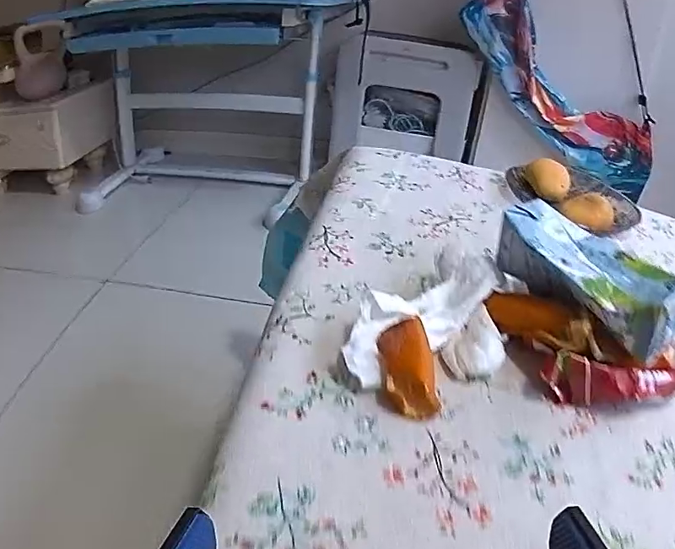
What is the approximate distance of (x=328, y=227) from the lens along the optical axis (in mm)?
422

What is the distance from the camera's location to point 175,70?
61.08 inches

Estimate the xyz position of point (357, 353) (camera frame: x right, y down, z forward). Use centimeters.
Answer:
(1.0, 4.2, 27.4)

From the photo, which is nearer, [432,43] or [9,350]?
[9,350]

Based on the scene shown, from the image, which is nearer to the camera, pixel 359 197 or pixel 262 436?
pixel 262 436

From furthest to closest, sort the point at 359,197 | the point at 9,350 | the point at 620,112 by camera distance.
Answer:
1. the point at 620,112
2. the point at 9,350
3. the point at 359,197

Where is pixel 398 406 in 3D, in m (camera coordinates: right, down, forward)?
(0.032, 0.068, 0.263)

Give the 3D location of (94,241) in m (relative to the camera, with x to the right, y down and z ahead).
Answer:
(-0.624, -0.106, 1.242)

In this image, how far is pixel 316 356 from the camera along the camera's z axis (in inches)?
11.57

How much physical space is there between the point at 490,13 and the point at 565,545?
1.276 metres

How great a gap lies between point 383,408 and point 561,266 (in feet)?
0.436

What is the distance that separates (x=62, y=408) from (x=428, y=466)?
0.773 metres

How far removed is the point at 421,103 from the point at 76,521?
121.8cm

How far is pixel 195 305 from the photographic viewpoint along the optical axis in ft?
3.439

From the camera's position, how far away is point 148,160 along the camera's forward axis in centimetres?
162.4

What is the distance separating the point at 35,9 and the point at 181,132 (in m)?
0.816

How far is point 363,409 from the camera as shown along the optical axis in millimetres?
263

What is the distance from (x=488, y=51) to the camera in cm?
116.0

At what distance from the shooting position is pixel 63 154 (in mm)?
1397

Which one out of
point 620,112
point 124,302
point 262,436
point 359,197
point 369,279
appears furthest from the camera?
point 620,112

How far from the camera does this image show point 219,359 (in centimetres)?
92.1

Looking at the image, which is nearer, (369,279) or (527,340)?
(527,340)

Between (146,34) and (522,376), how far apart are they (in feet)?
3.817
